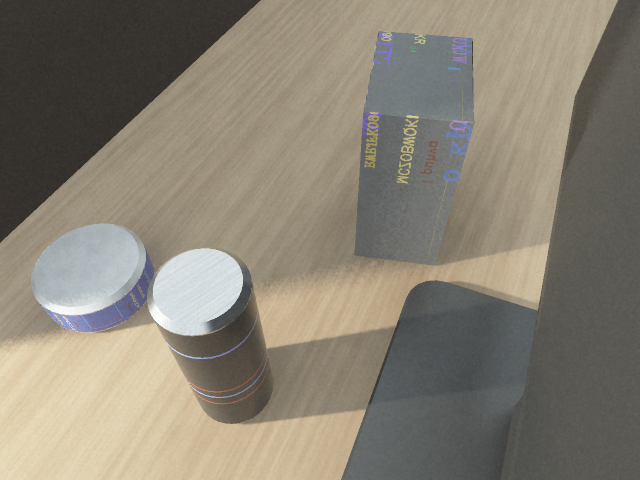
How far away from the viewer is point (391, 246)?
1.364 ft

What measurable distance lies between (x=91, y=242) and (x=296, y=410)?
0.673 feet

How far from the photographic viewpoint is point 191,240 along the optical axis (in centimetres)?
44.8

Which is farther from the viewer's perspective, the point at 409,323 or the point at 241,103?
the point at 241,103

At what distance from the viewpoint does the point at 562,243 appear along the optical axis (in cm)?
29.8

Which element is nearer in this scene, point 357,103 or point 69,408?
point 69,408

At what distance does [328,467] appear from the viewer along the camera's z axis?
33.1 cm

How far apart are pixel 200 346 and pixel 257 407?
4.11 inches

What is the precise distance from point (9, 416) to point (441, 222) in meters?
0.333

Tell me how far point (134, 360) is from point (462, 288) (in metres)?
0.253

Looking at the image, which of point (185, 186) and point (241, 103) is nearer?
point (185, 186)

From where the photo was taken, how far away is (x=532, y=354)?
0.288 meters

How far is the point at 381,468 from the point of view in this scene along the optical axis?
1.052ft

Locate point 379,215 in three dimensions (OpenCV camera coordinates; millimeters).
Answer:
(45, -18, 389)

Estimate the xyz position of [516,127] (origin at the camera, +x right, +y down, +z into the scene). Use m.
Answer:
(0.203, -0.116, 0.533)

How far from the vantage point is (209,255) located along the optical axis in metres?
0.270

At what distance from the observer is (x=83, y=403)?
1.180ft
